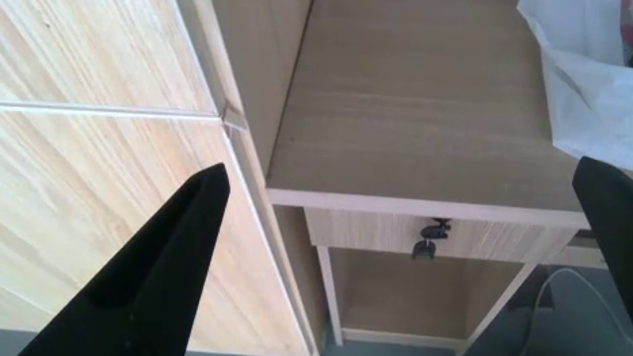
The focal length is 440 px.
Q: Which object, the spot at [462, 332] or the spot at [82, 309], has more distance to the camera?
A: the spot at [462, 332]
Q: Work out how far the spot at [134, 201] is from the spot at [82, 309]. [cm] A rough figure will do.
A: 38 cm
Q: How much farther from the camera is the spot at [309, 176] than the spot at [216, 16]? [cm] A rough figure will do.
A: 14 cm
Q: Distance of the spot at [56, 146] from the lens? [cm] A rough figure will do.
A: 39 cm
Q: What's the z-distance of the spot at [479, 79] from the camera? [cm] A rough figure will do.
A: 49 cm
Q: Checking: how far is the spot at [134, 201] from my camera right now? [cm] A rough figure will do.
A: 44 cm
